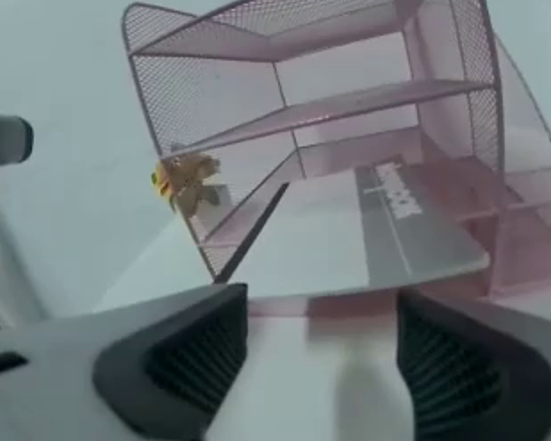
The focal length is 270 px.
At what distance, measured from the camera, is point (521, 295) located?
0.511 ft

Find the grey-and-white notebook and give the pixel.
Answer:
(378, 224)

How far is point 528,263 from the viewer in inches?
5.69

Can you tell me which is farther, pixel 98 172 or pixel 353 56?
pixel 98 172

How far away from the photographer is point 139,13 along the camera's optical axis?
16.4 cm

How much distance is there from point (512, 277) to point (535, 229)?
4.2 centimetres

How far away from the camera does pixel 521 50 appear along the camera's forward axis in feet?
1.203

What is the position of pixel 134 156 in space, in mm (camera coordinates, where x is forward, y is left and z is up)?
(635, 352, 145)

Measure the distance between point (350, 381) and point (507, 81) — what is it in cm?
30.8

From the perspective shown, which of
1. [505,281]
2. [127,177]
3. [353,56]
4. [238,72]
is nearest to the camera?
[505,281]

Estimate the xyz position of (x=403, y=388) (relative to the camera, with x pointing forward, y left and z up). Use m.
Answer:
(0.152, -0.075, -0.111)

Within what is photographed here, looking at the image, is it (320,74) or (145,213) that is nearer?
(320,74)

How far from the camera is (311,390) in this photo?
17.8 centimetres

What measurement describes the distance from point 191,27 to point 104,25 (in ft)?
1.967

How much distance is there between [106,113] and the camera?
595 millimetres

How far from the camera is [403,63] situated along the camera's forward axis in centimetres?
34.2

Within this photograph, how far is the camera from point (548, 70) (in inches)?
14.30

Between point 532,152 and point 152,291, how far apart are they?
46.9 centimetres
